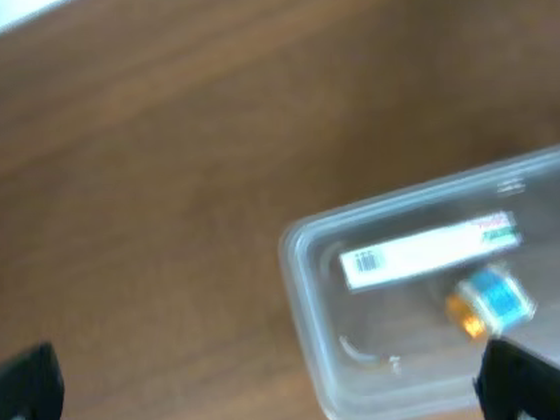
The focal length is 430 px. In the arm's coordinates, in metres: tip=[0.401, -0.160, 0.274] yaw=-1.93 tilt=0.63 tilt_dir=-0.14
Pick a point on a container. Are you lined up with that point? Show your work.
Container: pixel (394, 358)
Spot straight below the gripper: (326, 301)
Offset right in the picture ≈ 0.055 m
Offset up in the picture ≈ -0.044 m
Picture right, in the arm's axes = (cos(yaw), sin(yaw)) = (cos(-1.93), sin(-1.93)) = (-0.352, -0.936)
Picture up, in the arm's axes = (-sin(yaw), cos(yaw)) = (0.936, -0.352)
Move = offset right · picture right + offset up · picture up = 0.055 · (-0.352, -0.936) + (-0.044) · (0.936, -0.352) = (-0.061, -0.036) m
Target = tip + move = (0.401, -0.160) + (-0.061, -0.036) = (0.340, -0.196) m
Distance to move = √((-0.061)² + (-0.036)²) = 0.071 m
Lined up (within 0.02 m)? 0.071 ≥ 0.02, so no
